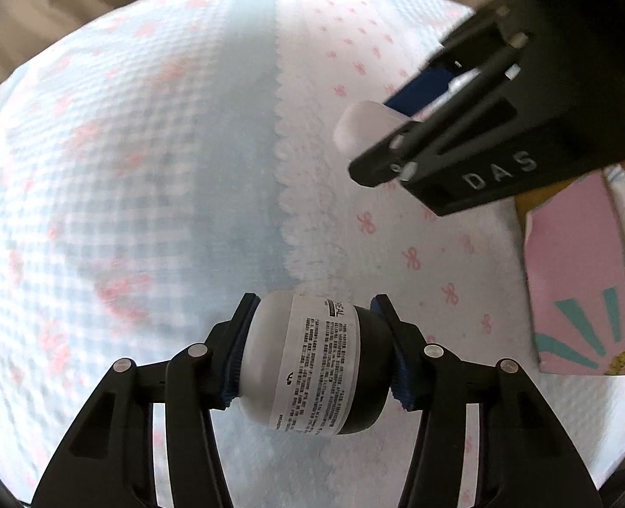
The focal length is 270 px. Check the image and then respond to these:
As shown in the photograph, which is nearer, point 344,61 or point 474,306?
point 474,306

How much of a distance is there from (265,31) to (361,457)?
374 millimetres

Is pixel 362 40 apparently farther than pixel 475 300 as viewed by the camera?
Yes

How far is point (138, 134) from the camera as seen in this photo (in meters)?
0.163

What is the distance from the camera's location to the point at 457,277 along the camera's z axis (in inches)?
6.15

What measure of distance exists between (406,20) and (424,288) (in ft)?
1.140

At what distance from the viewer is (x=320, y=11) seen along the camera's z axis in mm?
225

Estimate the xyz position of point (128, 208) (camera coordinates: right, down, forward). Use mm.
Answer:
(-125, -28, 147)

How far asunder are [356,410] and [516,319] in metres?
0.153

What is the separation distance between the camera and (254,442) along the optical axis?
0.120 metres

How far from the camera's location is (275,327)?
85mm

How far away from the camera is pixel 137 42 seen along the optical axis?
0.197m

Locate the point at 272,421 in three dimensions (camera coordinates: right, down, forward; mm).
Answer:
(-14, 58, 79)

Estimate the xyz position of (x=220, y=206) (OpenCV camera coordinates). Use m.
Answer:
(-0.056, -0.029, 0.154)

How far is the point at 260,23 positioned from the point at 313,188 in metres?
0.230

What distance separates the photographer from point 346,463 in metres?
0.120

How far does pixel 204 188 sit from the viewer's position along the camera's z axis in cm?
15.7

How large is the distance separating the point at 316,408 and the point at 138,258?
0.441 ft

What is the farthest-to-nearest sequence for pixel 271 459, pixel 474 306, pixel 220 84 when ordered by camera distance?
pixel 220 84 > pixel 474 306 > pixel 271 459

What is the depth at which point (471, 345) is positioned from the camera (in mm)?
144

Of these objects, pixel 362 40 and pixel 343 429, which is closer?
pixel 343 429

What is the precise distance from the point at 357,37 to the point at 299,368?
30.4 centimetres

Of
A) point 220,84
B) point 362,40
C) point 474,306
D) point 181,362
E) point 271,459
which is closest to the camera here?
point 181,362
